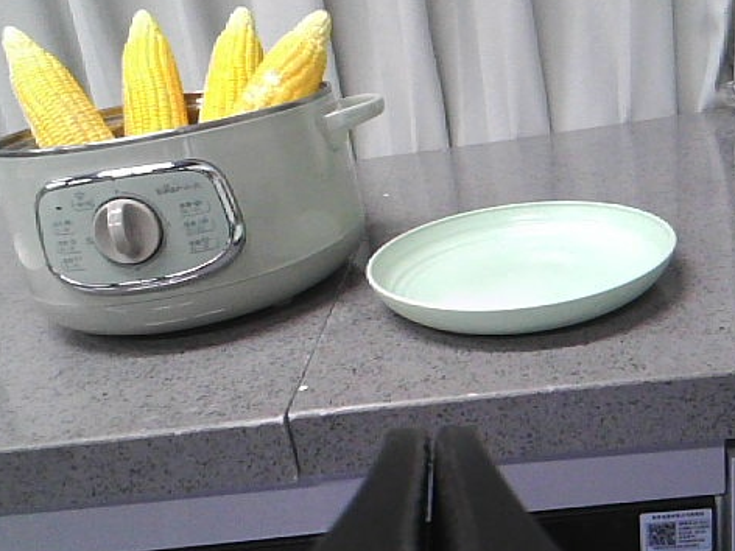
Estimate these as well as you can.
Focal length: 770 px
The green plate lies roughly 17 inches from the fingertips.
